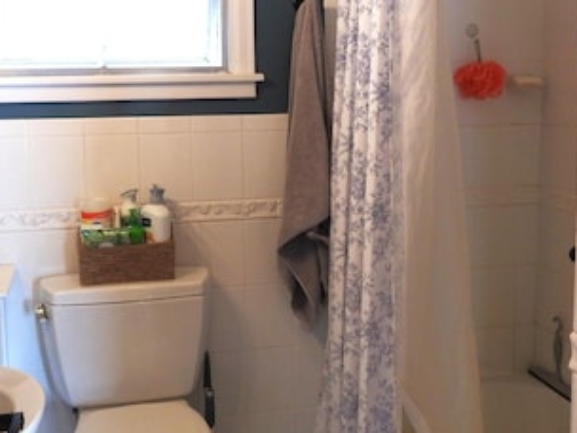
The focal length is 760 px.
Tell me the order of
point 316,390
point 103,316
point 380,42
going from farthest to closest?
point 316,390 → point 103,316 → point 380,42

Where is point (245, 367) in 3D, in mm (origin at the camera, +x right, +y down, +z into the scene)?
(-136, 486, 2480)

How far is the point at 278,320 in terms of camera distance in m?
2.47

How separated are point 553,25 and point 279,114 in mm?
944

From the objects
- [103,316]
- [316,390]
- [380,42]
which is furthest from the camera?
[316,390]

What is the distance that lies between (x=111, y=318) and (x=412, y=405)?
0.86 m

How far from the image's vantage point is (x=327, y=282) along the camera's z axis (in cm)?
237

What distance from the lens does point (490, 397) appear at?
2.51m

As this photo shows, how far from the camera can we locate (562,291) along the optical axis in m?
2.46

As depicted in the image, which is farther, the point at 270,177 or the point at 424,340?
the point at 270,177

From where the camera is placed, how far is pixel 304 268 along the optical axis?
93.1 inches

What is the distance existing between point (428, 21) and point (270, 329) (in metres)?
1.15

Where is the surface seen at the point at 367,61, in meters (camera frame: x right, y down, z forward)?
(0.20, -0.39, 1.88)

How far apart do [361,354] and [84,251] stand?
32.5 inches

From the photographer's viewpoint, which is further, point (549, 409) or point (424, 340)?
point (549, 409)

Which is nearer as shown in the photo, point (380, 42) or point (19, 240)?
point (380, 42)

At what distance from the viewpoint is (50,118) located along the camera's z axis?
2222mm

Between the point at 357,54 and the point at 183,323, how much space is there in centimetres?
91

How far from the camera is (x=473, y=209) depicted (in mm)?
2527

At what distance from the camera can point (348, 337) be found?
202 cm

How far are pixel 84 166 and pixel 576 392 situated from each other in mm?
1569

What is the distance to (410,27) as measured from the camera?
1.78 meters

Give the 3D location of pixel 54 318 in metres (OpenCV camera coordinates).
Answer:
(-0.65, 0.28, 2.14)
